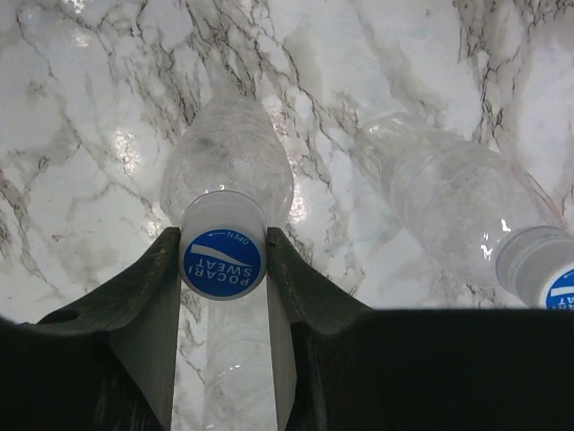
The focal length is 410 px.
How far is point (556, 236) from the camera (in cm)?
15.8
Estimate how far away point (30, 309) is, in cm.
39.0
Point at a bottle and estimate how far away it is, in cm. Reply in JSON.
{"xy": [473, 208], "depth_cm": 18.7}
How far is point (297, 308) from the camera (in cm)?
7.6
